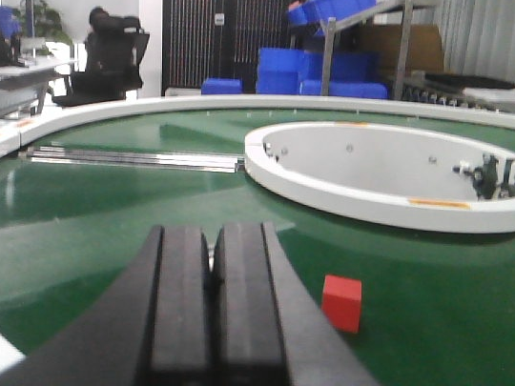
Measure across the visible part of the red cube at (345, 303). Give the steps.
Real size ≈ 3.4 cm
Endpoints: (322, 301), (361, 306)
Size in the image = sqrt((361 - 322)^2 + (306 - 301)^2) = 39 px
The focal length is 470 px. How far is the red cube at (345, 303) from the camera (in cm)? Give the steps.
Distance = focal length * real size / size in the image = 470 * 3.4 / 39 = 41.0 cm
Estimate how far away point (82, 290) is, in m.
0.491
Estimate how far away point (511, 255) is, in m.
0.606
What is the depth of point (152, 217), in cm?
68.7
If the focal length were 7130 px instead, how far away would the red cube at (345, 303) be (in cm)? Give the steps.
Distance = focal length * real size / size in the image = 7130 * 3.4 / 39 = 621.6 cm
